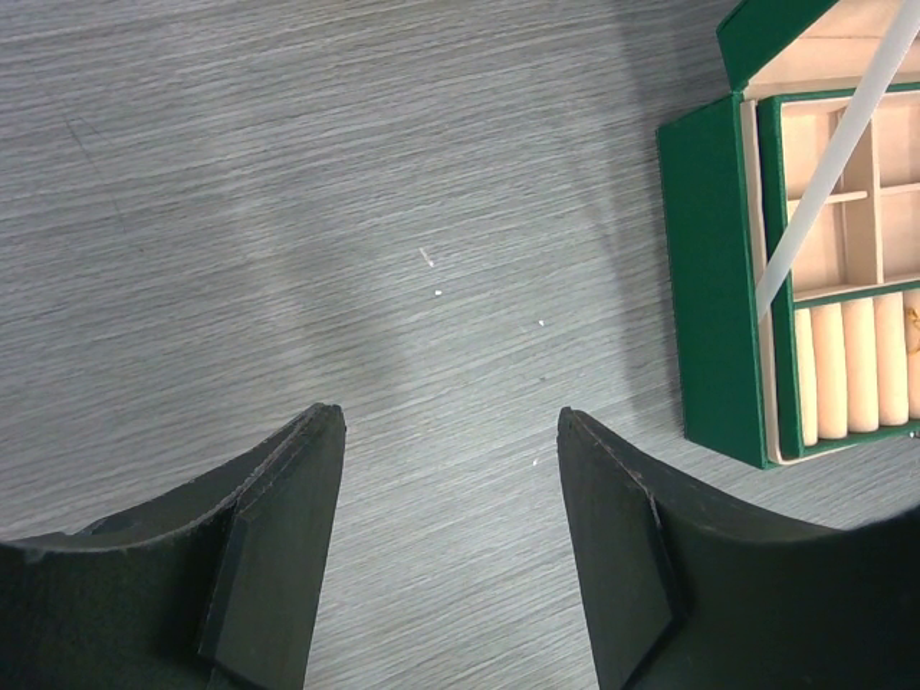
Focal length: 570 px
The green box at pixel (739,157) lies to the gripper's right.
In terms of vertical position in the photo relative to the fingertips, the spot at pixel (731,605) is further down.
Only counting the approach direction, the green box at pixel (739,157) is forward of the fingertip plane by 0.14 meters.
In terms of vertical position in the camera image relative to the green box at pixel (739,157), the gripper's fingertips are further down.
